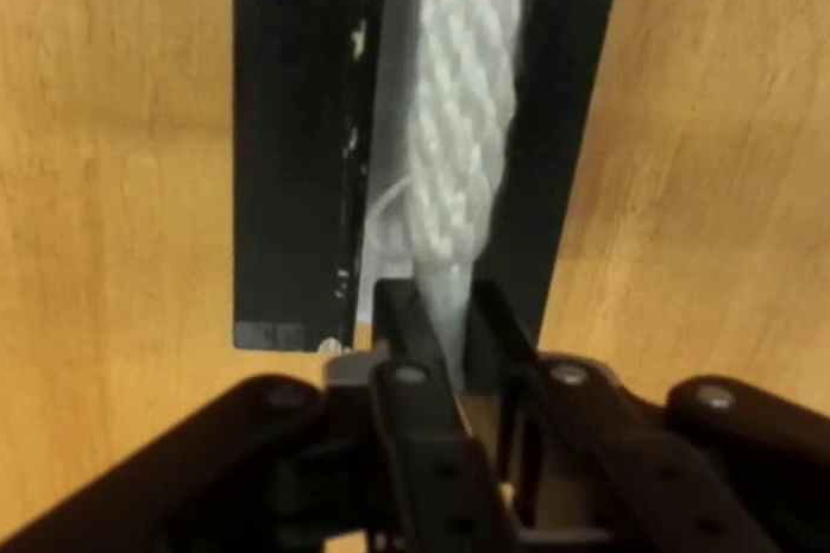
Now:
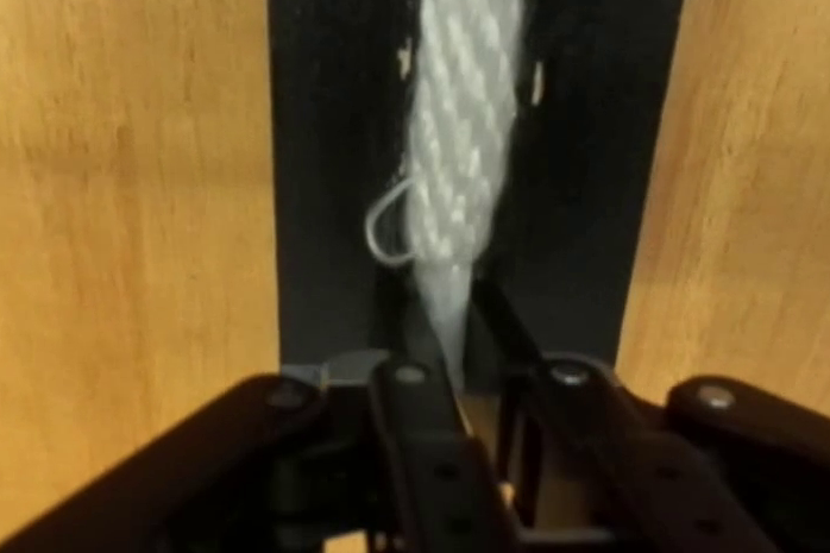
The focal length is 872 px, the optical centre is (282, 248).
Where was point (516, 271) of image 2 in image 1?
moved
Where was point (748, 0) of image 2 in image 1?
[650, 82]
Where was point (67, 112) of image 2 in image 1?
[38, 143]
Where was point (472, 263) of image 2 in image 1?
moved
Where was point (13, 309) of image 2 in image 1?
out of view
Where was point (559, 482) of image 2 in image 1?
on the gripper
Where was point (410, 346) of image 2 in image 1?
on the gripper
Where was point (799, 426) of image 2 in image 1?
on the gripper
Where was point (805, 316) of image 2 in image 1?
[692, 353]
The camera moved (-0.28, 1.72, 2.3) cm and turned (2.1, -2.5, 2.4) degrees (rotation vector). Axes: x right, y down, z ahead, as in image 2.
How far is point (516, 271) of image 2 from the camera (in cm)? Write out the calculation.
Same point in image 1: it moved, so can't triangulate
Estimated depth ≈ 15.8 cm
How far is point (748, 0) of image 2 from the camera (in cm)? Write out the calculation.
Same point in image 1: (650, 82)
Lens distortion: small
With the camera's turn undone = (650, 82) rotated by (-2.1, 2.5, -2.4) degrees = (686, 96)
Disparity in y = 96 - 0 = 96 px
Pixels from centre = 96 - 248 = -152 px
Depth = (focal length * move down - pixels from centre * move ahead) / disparity = (872 * 1.72 - (-152) * 2.3) / 96 = (1499.84 - (-349.6)) / 96 = 1849.44 / 96 = 19.3 cm
